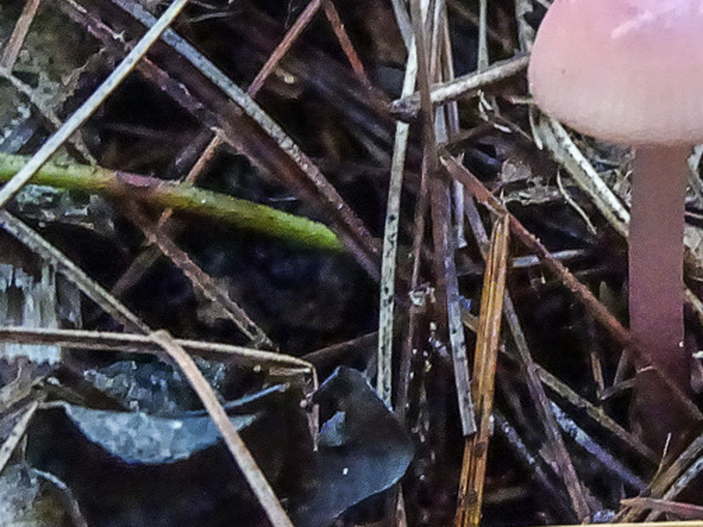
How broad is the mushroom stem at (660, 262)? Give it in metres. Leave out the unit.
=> 0.004
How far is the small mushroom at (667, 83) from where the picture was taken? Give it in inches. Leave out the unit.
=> 3.6
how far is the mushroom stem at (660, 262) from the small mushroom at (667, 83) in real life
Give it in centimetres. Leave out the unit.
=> 1.9
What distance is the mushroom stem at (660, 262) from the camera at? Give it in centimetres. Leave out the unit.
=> 10.6
